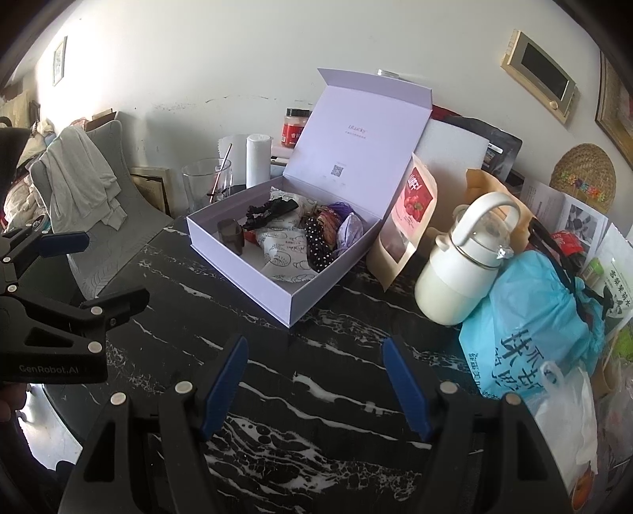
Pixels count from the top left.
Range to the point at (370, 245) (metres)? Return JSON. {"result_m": 0.399}
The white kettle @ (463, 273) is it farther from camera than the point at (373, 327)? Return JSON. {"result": false}
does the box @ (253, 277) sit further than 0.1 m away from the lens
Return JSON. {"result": true}
